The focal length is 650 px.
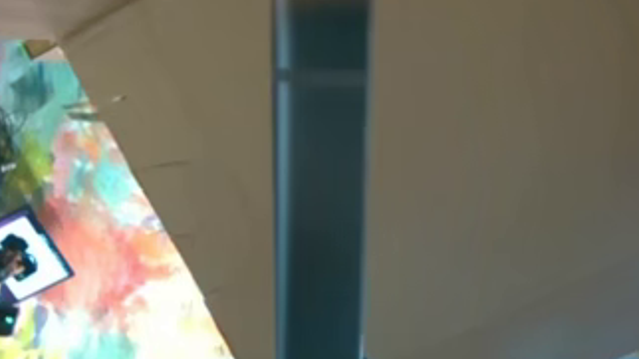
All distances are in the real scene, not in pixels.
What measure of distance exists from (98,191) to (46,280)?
14.99 inches

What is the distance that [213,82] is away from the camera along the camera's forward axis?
3.013 ft

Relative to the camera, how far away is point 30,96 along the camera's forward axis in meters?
2.356

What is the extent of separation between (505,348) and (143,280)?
5.990 feet

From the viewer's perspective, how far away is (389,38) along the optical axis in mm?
881

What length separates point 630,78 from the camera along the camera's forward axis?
855mm

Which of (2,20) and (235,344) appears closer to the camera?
(2,20)

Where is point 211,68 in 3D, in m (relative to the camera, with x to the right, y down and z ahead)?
(-0.154, -0.158, 0.914)

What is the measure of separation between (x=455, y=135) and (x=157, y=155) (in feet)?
1.423

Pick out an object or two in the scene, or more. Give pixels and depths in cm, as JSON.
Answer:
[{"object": "phone", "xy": [320, 108], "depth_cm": 5.8}]

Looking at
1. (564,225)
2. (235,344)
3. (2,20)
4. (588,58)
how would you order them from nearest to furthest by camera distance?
(2,20)
(588,58)
(564,225)
(235,344)

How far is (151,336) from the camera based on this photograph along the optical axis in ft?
8.413

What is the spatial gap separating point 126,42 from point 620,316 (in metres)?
0.820

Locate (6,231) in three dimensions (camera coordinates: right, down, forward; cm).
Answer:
(-111.9, 18.4, 230.0)

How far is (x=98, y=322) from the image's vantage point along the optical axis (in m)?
2.556

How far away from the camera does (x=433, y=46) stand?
2.876 feet

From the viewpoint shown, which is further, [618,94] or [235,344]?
[235,344]

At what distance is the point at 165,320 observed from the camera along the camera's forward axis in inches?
100.37
